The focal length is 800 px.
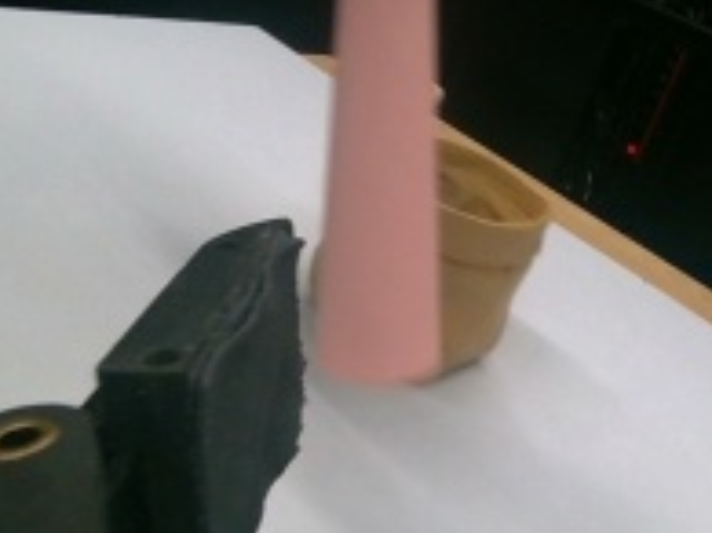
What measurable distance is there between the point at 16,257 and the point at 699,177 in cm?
165.1

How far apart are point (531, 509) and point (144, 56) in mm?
397

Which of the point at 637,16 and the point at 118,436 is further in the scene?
the point at 637,16

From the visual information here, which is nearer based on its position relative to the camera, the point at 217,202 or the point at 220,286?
the point at 220,286

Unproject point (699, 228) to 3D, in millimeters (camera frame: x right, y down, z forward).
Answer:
(771, -85, 1697)

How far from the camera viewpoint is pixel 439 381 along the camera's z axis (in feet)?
1.054

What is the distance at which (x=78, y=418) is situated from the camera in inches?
2.73

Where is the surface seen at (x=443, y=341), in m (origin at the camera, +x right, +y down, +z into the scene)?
(0.035, 0.029, 0.307)

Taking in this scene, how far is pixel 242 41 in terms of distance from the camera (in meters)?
0.622

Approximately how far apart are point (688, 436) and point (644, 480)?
46 mm

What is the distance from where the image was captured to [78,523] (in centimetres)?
5.8

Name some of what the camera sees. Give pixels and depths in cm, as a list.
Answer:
- handle (381,151): 17.4 cm
- small tan pot (487,253): 28.7 cm

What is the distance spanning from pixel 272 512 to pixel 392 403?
7.2 centimetres

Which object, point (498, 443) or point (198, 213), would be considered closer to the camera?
point (498, 443)

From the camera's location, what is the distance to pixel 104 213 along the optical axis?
36.3cm

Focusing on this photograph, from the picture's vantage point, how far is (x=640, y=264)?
53.0 cm

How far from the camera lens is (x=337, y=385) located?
0.996 ft

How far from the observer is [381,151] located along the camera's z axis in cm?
17.4
